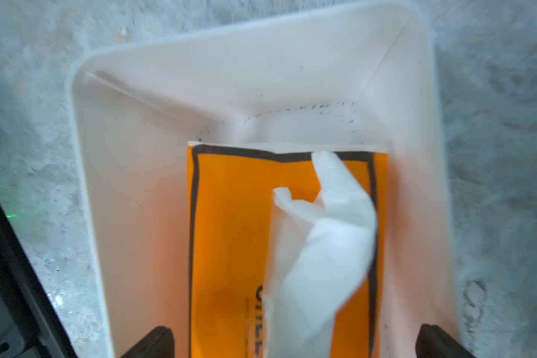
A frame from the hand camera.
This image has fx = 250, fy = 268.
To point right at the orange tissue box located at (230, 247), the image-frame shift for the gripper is up.
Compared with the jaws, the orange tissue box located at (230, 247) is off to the left.
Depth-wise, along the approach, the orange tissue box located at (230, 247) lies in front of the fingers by 2.0 cm.
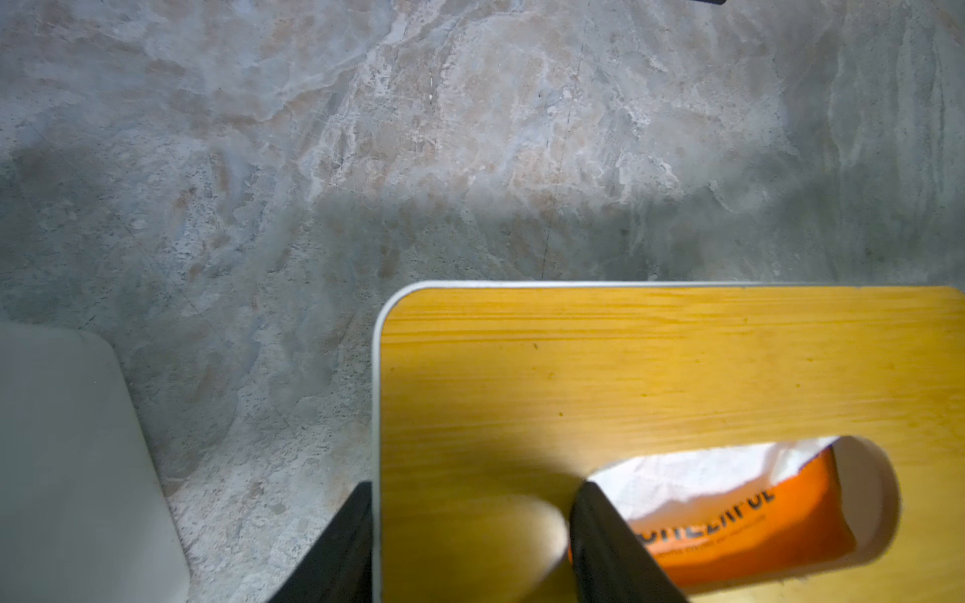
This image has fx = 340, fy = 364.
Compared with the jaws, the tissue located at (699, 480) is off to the right.
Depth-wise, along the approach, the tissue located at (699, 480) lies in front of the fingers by 0.6 cm.
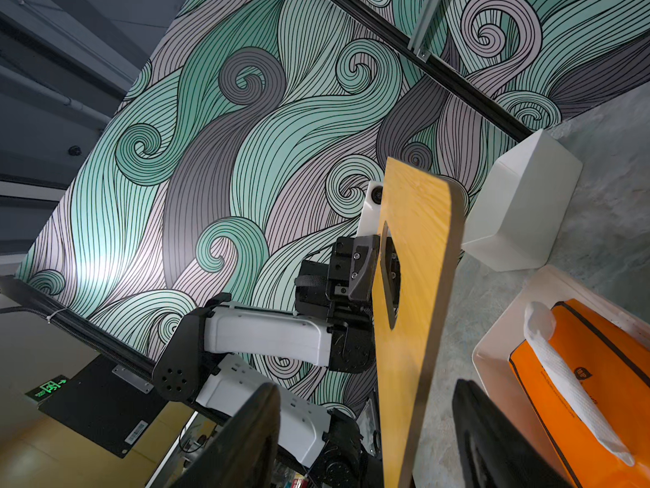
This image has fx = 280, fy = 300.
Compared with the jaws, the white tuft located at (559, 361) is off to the right.
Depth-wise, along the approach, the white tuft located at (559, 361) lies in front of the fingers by 8.6 cm.
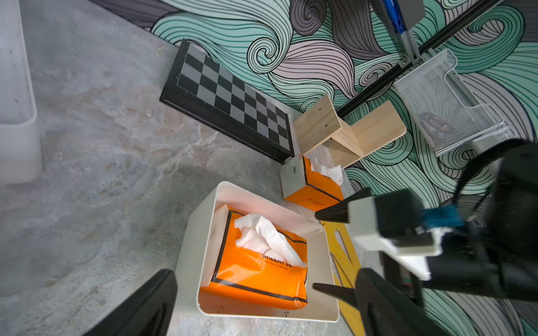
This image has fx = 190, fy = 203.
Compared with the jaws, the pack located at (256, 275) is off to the left.
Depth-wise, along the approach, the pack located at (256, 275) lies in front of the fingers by 9.1 cm.
